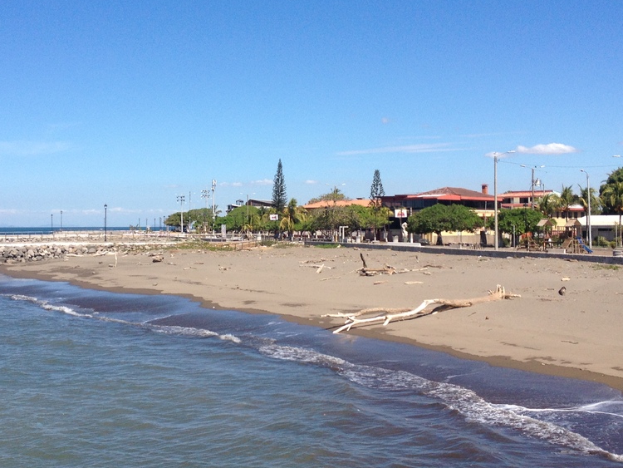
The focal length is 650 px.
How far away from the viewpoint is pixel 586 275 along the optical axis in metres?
28.7

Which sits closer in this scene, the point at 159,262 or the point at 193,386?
the point at 193,386

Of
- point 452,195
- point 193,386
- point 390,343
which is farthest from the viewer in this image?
point 452,195

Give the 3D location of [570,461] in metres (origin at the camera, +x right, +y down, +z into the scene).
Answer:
(3.33, 2.94, 8.82)

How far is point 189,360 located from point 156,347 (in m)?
2.11

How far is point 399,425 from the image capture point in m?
10.5

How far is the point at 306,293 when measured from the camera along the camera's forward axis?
26790 millimetres

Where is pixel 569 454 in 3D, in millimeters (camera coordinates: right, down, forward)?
(3416, 2928, 9088)

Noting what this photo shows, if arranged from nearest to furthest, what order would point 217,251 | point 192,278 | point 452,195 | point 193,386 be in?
point 193,386, point 192,278, point 217,251, point 452,195

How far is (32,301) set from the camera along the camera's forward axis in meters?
29.3

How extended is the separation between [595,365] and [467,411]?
377 cm

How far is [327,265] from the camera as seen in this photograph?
3876 centimetres

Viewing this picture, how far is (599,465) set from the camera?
8.67 meters

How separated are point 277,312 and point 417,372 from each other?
942 cm

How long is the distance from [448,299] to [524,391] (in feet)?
31.2

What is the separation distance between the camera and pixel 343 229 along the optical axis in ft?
245

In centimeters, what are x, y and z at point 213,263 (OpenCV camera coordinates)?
(-684, 202, 4490)

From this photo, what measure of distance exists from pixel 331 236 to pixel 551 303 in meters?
57.3

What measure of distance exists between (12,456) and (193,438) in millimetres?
2690

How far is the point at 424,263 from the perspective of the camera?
38269 millimetres

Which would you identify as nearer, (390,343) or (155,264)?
(390,343)

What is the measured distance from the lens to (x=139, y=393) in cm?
1284

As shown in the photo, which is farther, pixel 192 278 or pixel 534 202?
pixel 534 202
